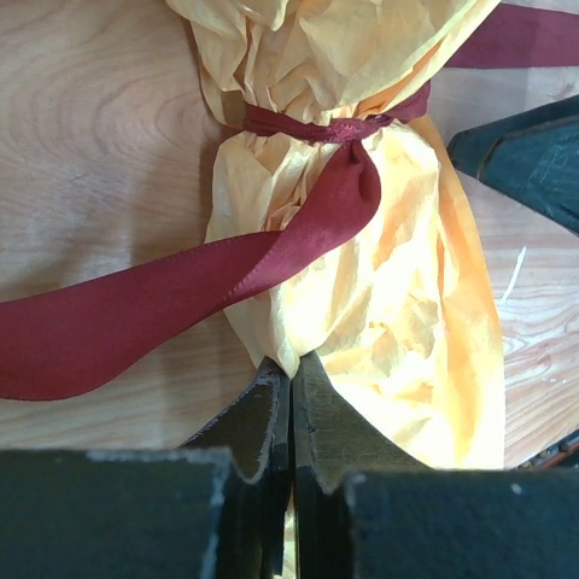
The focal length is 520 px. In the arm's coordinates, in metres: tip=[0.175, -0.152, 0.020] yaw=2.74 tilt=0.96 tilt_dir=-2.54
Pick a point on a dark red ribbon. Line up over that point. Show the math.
Dark red ribbon: pixel (40, 346)
Spot straight below the gripper: (254, 343)
Error right in the image ~ -0.066 m
Error up in the image ~ 0.011 m
Image right, in the arm's axes = (cos(yaw), sin(yaw)) = (cos(2.74), sin(2.74)) = (-0.920, 0.391)
Image up, in the arm's axes = (-sin(yaw), cos(yaw)) = (-0.391, -0.920)
Move = error right * image right + error up * image up = -0.066 * (-0.920, 0.391) + 0.011 * (-0.391, -0.920) = (0.056, -0.036) m
Goal = tip + move = (0.175, -0.152) + (0.056, -0.036) = (0.231, -0.188) m
Distance to move = sqrt(0.056**2 + (-0.036)**2) = 0.067 m
Lined up to begin with (within 0.02 m)? 0.067 >= 0.02, so no
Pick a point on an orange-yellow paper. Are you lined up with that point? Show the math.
Orange-yellow paper: pixel (384, 306)
Spot straight below the gripper: (254, 343)
Error right in the image ~ 0.020 m
Error up in the image ~ 0.015 m
Image right, in the arm's axes = (cos(yaw), sin(yaw)) = (cos(2.74), sin(2.74)) = (-0.920, 0.391)
Image up, in the arm's axes = (-sin(yaw), cos(yaw)) = (-0.391, -0.920)
Move = error right * image right + error up * image up = 0.020 * (-0.920, 0.391) + 0.015 * (-0.391, -0.920) = (-0.024, -0.006) m
Goal = tip + move = (0.175, -0.152) + (-0.024, -0.006) = (0.151, -0.158) m
Distance to move = sqrt((-0.024)**2 + (-0.006)**2) = 0.025 m
Lined up (within 0.02 m)? 0.025 >= 0.02, so no
